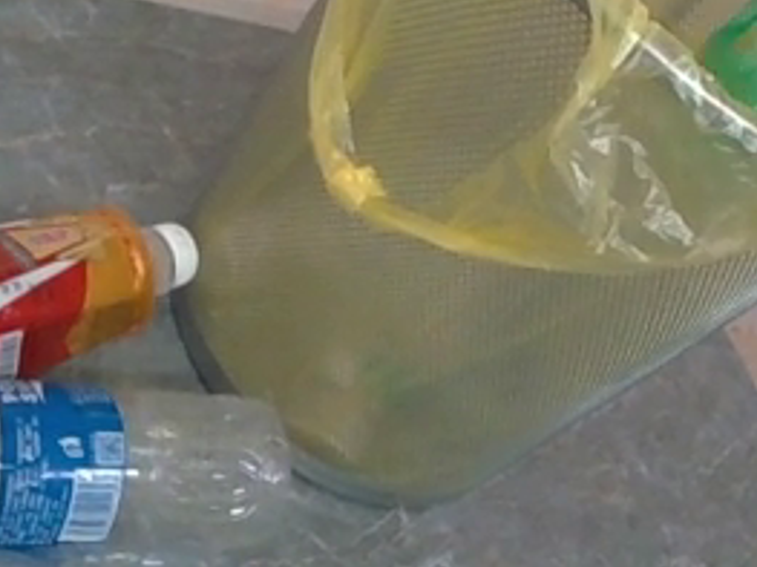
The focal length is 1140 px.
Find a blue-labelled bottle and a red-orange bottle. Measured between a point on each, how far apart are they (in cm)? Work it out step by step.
Blue-labelled bottle: pixel (56, 464), depth ≈ 39.5 cm
Red-orange bottle: pixel (27, 292), depth ≈ 43.0 cm
Gap across the image ≈ 6.2 cm
Depth gap = 43.0 - 39.5 = 3.5 cm
Total distance = √(gap across the image² + depth gap²) = √(6.2² + 3.5²) = 7.1 cm
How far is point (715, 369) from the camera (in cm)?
80.1
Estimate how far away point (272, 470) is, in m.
0.448
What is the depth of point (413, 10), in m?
0.389
